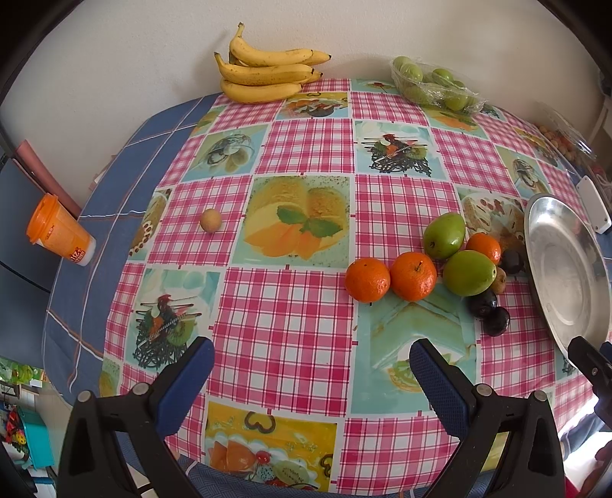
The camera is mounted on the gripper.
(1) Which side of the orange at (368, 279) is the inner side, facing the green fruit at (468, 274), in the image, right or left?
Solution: right
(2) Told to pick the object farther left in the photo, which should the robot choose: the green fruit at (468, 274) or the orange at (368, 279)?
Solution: the orange
